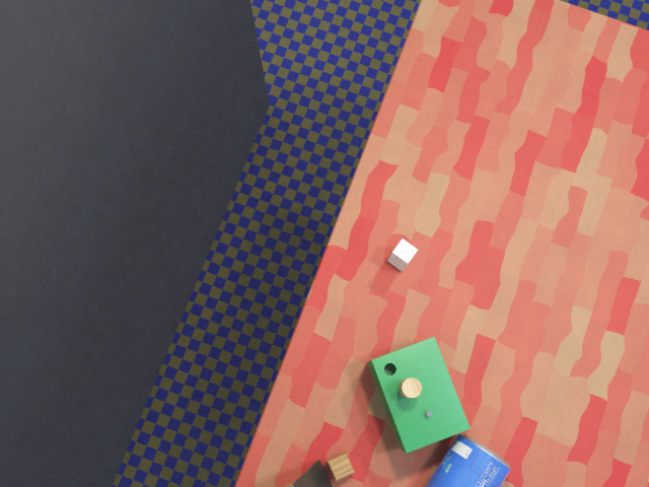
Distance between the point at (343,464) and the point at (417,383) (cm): 15.9
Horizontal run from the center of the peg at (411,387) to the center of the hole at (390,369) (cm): 3.0
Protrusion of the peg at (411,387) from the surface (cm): 4.0
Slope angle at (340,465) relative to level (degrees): 0
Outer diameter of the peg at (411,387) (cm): 2.3
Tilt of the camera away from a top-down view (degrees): 11
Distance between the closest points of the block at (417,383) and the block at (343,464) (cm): 6.4
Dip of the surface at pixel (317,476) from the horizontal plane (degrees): 78
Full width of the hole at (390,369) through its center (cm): 1.5
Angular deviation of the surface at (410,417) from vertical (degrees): 90
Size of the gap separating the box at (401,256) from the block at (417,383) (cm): 9.7
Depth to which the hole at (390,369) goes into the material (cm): 2.7
